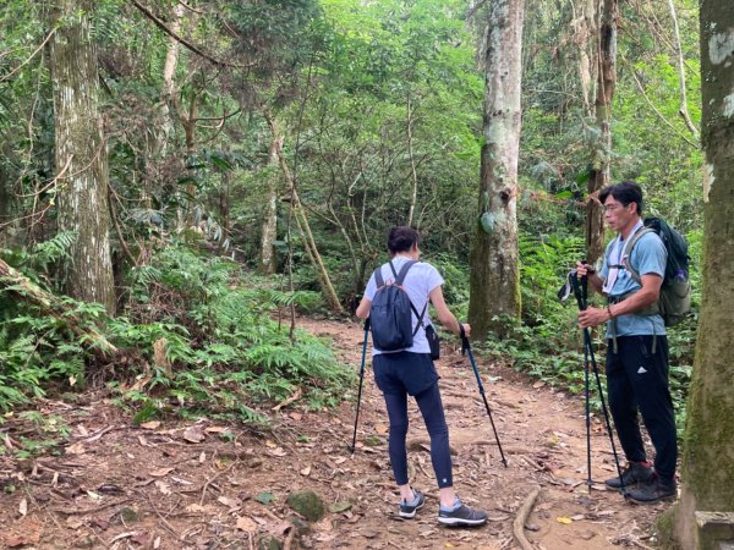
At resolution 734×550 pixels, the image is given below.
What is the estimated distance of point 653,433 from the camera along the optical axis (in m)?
3.99

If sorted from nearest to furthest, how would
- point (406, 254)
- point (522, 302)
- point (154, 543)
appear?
1. point (154, 543)
2. point (406, 254)
3. point (522, 302)

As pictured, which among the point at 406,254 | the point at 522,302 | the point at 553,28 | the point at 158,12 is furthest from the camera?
the point at 553,28

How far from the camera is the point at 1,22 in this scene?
21.1 feet

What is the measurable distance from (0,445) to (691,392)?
431cm

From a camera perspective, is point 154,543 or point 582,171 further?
point 582,171

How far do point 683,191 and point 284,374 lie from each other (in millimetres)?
10114

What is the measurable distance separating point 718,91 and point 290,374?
485cm

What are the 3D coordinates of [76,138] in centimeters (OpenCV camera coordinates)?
(-291, -137, 589)

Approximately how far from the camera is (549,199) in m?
9.46

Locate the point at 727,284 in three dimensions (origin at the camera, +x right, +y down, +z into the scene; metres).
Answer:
(1.77, 0.05, 2.89)

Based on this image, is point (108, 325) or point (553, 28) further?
point (553, 28)

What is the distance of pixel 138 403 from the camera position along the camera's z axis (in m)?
5.06

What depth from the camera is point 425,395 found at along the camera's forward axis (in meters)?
4.02

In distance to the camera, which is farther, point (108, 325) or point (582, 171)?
point (582, 171)

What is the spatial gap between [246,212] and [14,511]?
54.9 ft

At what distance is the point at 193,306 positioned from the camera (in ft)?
22.2

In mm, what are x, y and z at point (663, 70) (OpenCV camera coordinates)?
(6699, -4627, 13297)

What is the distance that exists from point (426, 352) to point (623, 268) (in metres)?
1.49

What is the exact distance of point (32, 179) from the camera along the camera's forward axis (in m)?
6.39

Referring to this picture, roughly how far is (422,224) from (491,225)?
19.5ft

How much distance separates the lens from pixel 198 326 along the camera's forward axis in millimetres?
6590

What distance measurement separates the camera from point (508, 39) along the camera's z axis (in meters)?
9.82
